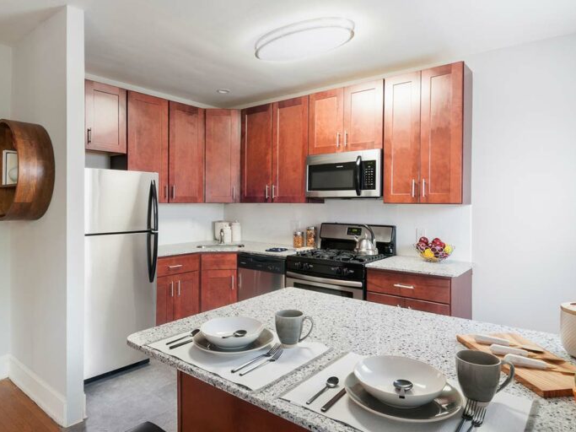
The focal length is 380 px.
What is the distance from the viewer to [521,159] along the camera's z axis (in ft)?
9.20

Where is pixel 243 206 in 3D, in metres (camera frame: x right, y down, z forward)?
(-0.53, -0.12, 4.59)

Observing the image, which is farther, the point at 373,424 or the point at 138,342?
the point at 138,342

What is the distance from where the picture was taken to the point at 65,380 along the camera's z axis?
2.34 meters

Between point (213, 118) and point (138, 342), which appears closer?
point (138, 342)

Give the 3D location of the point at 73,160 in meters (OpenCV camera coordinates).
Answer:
(-1.30, -0.34, 2.36)

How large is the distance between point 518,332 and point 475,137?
206 centimetres

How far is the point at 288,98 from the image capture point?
416 cm

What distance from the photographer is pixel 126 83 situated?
3.77 m

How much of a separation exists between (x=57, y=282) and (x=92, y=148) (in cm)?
131

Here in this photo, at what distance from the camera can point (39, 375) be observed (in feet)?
8.58

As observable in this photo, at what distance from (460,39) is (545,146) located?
972 millimetres

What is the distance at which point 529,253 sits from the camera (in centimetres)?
279

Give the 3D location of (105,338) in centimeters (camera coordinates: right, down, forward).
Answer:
(-136, 91, 289)

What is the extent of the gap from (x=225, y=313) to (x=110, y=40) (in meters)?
2.27

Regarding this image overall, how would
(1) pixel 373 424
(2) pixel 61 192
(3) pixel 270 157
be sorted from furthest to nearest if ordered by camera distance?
(3) pixel 270 157 > (2) pixel 61 192 > (1) pixel 373 424

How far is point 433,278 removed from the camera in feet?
8.67

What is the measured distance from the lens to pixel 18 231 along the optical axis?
2887 mm

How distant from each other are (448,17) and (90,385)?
11.5ft

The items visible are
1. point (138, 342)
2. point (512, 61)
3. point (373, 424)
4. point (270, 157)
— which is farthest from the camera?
point (270, 157)

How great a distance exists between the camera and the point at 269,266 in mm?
3569

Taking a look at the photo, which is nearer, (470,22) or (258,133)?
(470,22)

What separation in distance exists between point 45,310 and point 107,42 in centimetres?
192
